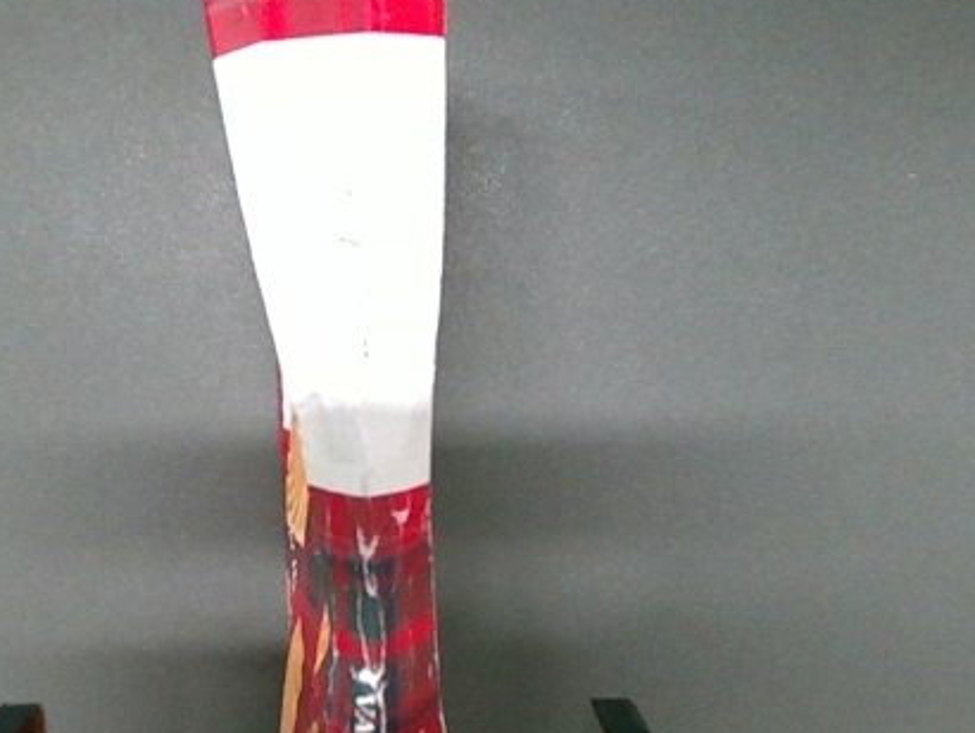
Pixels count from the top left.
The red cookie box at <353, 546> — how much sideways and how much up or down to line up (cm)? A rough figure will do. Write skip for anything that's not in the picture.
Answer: right 1 cm, then up 3 cm
